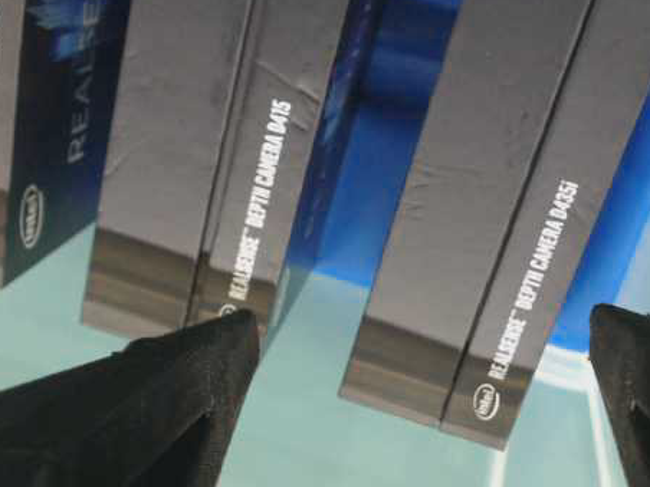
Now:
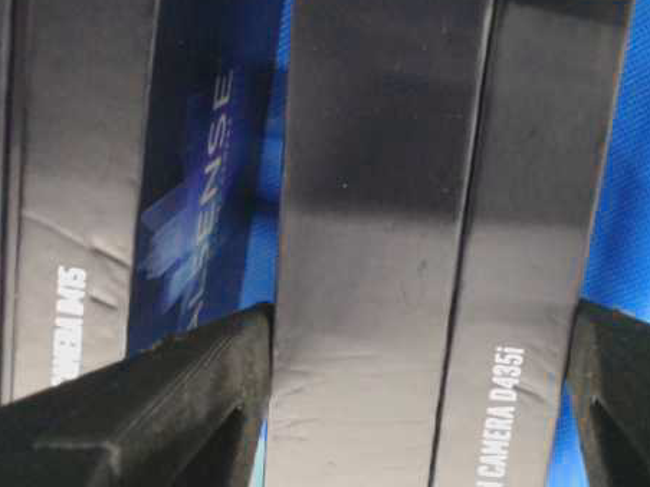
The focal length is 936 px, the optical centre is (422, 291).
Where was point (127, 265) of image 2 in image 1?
[319, 102]
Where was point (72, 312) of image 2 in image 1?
[277, 131]
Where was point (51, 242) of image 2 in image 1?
[271, 82]
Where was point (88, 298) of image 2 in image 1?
[289, 122]
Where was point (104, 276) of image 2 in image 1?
[302, 109]
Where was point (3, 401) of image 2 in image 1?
[220, 191]
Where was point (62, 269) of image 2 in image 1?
[275, 101]
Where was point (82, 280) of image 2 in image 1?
[287, 110]
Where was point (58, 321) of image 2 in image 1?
[266, 137]
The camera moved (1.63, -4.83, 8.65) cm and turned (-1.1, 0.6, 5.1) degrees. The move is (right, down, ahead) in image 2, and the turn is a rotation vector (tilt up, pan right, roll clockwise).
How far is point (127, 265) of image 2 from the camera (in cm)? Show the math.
Same point in image 1: (319, 102)
Lens distortion: small
Without the rotation = (319, 102) rotated by (1.1, -0.6, -5.1) degrees = (291, 93)
Disparity in y = 93 - 265 = -172 px
Pixels from centre = 93 - 291 = -198 px
Depth = (focal length * move down - pixels from centre * move ahead) / disparity = (936 * (-4.83) - (-198) * 8.65) / (-172) = (-4520.88 - (-1712.7)) / (-172) = -2808.18 / (-172) = 16.3 cm
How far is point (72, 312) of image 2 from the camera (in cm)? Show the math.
Same point in image 1: (277, 131)
Lens distortion: small
Without the rotation = (277, 131) rotated by (1.1, -0.6, -5.1) degrees = (252, 126)
Disparity in y = 126 - 312 = -186 px
Pixels from centre = 126 - 291 = -165 px
Depth = (focal length * move down - pixels from centre * move ahead) / disparity = (936 * (-4.83) - (-165) * 8.65) / (-186) = (-4520.88 - (-1427.25)) / (-186) = -3093.63 / (-186) = 16.6 cm
